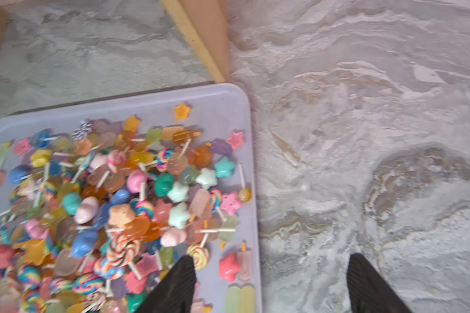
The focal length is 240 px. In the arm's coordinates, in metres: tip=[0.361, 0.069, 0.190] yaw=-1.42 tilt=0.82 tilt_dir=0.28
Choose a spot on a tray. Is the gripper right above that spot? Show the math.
Tray: at (220, 113)
Going straight down, the gripper lands at: (291, 241)
Offset right in the image ≈ -0.087 m
Offset up in the image ≈ 0.140 m
Image right, in the arm's axes = (cos(yaw), sin(yaw)) = (cos(-1.42), sin(-1.42)) = (0.150, -0.989)
Image up, in the arm's axes = (-sin(yaw), cos(yaw)) = (0.989, 0.150)
Move = offset right × image right + offset up × image up = -0.087 × (0.150, -0.989) + 0.140 × (0.989, 0.150) = (0.125, 0.107) m
New position = tip + move = (0.361, 0.069) + (0.125, 0.107) = (0.486, 0.176) m
Distance to move = √(0.125² + 0.107²) = 0.165 m
Lined up (within 0.02 m)? 0.165 ≥ 0.02, so no
